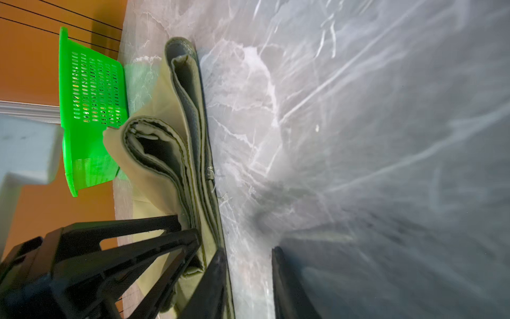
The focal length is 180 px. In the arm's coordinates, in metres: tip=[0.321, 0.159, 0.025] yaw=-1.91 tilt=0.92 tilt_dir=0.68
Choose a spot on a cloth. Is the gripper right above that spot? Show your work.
Cloth: pixel (174, 161)
Going straight down, the gripper lands at: (265, 246)
Offset right in the image: about -0.100 m
Offset up in the image: about 0.042 m
Image right, in the arm's axes = (cos(yaw), sin(yaw)) = (cos(-1.91), sin(-1.91)) = (-0.333, -0.943)
Image up, in the arm's axes = (-sin(yaw), cos(yaw)) = (0.943, -0.333)
Move = offset right * image right + offset up * image up = -0.100 * (-0.333, -0.943) + 0.042 * (0.943, -0.333) = (0.073, 0.080) m
New position = tip + move = (0.321, 0.159) + (0.073, 0.080) = (0.394, 0.239) m
Distance to move = sqrt(0.073^2 + 0.080^2) = 0.108 m
Lined up (within 0.02 m)? 0.108 >= 0.02, so no
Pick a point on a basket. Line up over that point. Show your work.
Basket: pixel (91, 74)
Going straight down, the gripper lands at: (265, 246)
Offset right in the image: about -0.392 m
Offset up in the image: about 0.186 m
Image right, in the arm's axes = (cos(yaw), sin(yaw)) = (cos(-1.91), sin(-1.91)) = (-0.333, -0.943)
Image up, in the arm's axes = (-sin(yaw), cos(yaw)) = (0.943, -0.333)
Move = offset right * image right + offset up * image up = -0.392 * (-0.333, -0.943) + 0.186 * (0.943, -0.333) = (0.306, 0.308) m
New position = tip + move = (0.321, 0.159) + (0.306, 0.308) = (0.627, 0.467) m
Distance to move = sqrt(0.306^2 + 0.308^2) = 0.434 m
Lined up before the move (within 0.02 m)? 0.434 >= 0.02, so no
